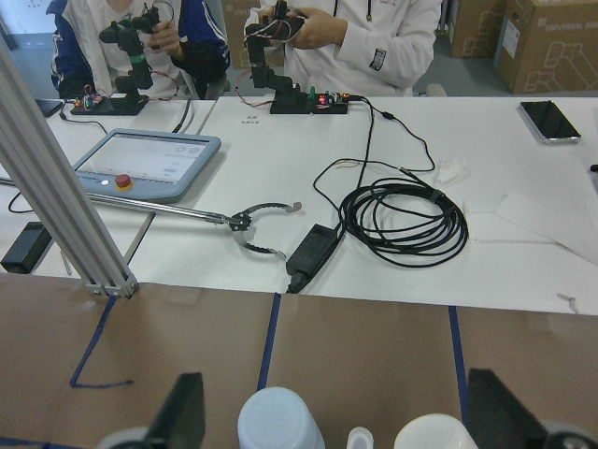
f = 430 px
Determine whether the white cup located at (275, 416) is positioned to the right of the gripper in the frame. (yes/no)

no

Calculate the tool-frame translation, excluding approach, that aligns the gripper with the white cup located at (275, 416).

1.3 inches left and 4.4 inches down

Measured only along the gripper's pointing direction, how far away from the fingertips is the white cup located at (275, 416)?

6.6 inches

